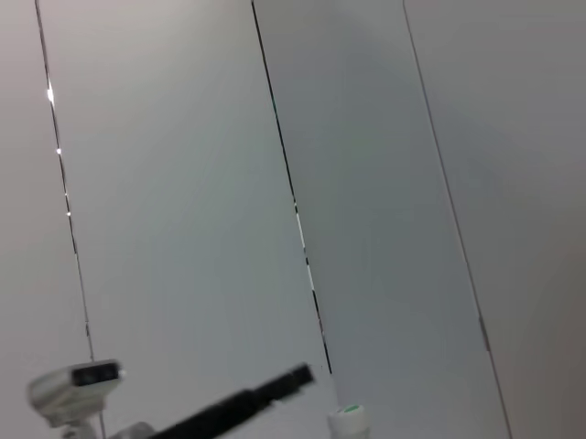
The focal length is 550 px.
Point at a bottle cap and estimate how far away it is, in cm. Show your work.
Position in the image: (347, 418)
Opposite edges: (328, 422), (368, 422)
Size in the image = 368 - 328 = 40 px
Physical size ≈ 3.2 cm
Distance from the camera = focal length * physical size / size in the image = 550 * 3.2 / 40 = 44.0 cm
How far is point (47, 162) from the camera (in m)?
0.916
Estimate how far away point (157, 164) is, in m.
0.982
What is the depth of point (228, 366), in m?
0.966
